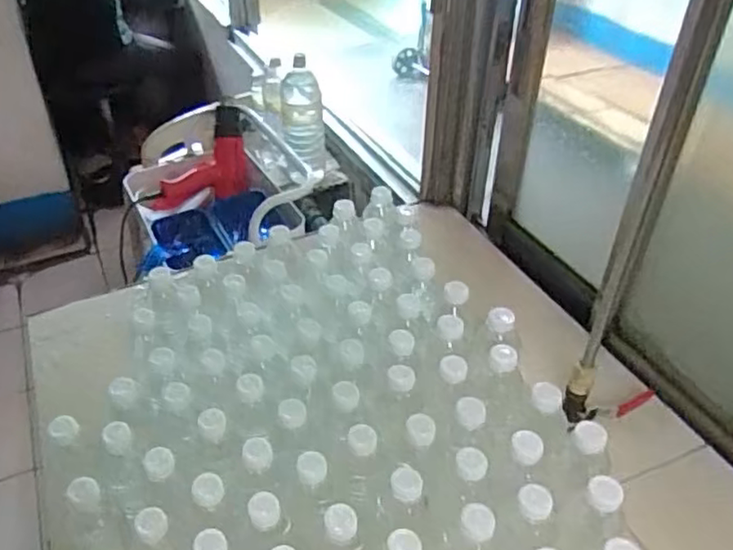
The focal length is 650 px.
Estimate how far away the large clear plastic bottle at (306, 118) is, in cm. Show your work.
Endpoints: (302, 53), (311, 169)
Actual span ≈ 24.9 cm
Span in pixels = √((311 - 302)² + (169 - 53)²) = 116 px
Depth = focal length · actual span / span in pixels = 650 · 24.9 / 116 = 139.5 cm
